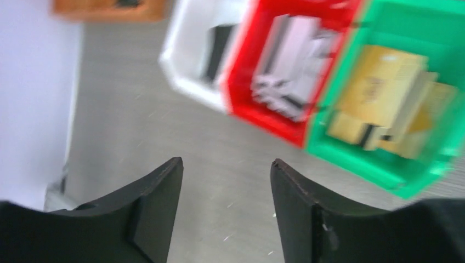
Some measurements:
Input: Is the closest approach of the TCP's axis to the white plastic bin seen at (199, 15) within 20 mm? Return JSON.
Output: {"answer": false}
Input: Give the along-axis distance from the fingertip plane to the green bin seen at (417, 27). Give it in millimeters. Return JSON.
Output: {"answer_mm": 152}
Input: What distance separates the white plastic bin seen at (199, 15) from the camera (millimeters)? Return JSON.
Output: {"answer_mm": 366}
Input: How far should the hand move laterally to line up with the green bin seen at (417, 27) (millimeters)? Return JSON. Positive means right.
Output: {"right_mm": 193}
